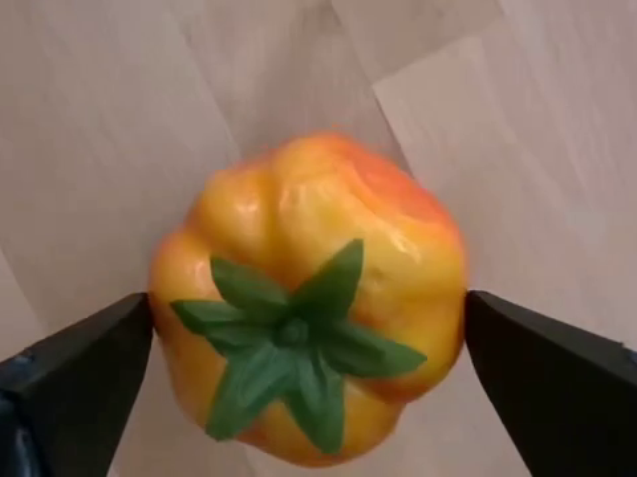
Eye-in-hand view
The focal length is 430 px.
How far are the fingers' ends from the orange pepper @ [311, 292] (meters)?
0.020
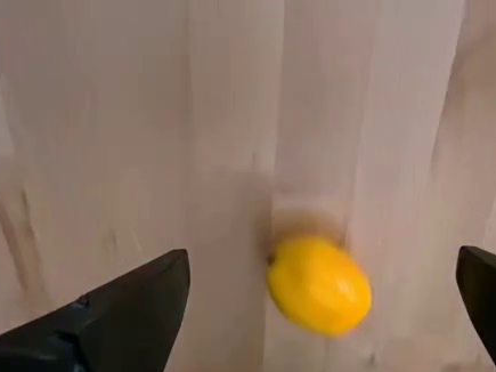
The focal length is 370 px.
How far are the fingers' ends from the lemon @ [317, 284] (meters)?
0.097
